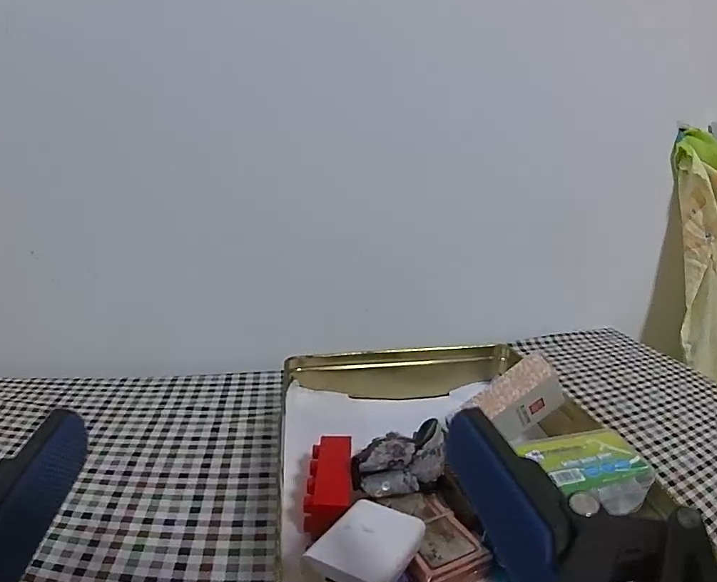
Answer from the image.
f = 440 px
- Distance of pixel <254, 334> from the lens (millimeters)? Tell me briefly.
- Along the camera's viewing axis, pixel <254, 334> is 449 millimeters out.
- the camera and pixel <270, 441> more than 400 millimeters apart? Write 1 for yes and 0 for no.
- 0
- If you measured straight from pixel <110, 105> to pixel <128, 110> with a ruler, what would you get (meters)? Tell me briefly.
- As the crow flies, pixel <110, 105> to pixel <128, 110> is 0.020 meters.
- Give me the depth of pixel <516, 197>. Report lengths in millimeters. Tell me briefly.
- In camera coordinates, pixel <516, 197> has a depth of 469 millimeters.
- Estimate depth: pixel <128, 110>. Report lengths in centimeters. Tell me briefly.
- The range from the camera to pixel <128, 110> is 36.0 centimeters.
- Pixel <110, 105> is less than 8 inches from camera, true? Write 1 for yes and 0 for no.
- 0
